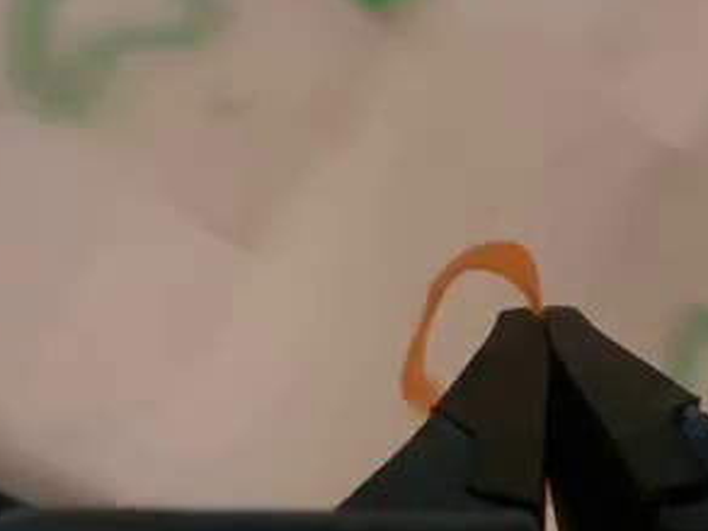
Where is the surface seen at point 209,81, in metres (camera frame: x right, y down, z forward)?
(-0.041, -0.054, 0.235)

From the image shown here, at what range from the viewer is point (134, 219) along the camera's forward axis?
24.9cm

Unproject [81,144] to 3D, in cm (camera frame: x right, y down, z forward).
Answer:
(-7.9, -3.6, 24.3)

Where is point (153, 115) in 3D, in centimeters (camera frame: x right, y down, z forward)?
(-5.8, -4.4, 23.9)

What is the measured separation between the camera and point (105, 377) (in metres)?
0.265

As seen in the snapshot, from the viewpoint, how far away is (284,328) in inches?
10.10

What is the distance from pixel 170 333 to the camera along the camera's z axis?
0.850ft

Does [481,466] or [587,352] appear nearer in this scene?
[481,466]

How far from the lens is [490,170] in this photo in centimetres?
23.8

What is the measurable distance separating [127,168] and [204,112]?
0.095ft

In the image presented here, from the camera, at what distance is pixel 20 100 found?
0.240 m

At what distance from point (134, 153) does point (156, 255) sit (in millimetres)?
32

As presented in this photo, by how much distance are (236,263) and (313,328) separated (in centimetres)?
3.2

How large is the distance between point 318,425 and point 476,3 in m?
0.143

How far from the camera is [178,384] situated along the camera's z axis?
0.867 feet

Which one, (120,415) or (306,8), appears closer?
(306,8)

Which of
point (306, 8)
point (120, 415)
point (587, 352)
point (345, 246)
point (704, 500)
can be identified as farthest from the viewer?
point (120, 415)

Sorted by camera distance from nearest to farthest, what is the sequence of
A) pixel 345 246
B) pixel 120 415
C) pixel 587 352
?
pixel 587 352 < pixel 345 246 < pixel 120 415

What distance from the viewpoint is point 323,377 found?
0.855 ft

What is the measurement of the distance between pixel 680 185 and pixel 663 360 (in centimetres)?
5.9

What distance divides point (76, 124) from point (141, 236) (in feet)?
0.123

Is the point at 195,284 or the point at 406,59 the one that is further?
the point at 195,284

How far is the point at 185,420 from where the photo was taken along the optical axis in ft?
0.879
